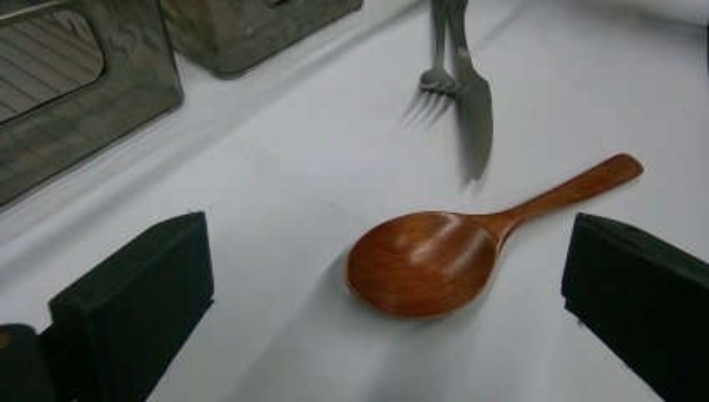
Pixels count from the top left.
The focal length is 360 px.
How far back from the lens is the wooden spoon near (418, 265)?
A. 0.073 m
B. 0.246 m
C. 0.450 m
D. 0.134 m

D

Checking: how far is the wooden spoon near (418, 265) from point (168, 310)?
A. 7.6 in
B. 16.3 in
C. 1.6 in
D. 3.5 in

D

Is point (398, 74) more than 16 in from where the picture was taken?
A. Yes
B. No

B

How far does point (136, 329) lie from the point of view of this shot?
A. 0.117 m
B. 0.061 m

B

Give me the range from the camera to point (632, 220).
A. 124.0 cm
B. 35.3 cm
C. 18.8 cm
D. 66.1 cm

C

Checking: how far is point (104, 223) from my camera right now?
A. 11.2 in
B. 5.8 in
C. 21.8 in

B

